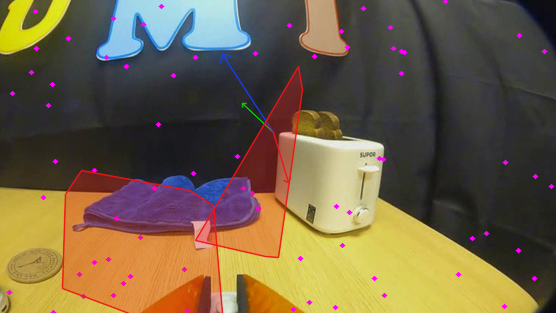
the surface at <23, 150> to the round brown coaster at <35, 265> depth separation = 0.224 m
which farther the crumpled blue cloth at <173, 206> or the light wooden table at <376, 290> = the crumpled blue cloth
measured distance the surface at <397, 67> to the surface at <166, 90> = 0.702 m
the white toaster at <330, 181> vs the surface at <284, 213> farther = the surface at <284, 213>
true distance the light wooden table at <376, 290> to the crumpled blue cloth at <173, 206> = 0.346 m
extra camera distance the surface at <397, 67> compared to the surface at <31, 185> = 0.262 m
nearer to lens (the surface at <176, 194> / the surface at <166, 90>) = the surface at <176, 194>
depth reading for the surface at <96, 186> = 0.492 m
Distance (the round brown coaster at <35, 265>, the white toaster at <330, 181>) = 0.469 m
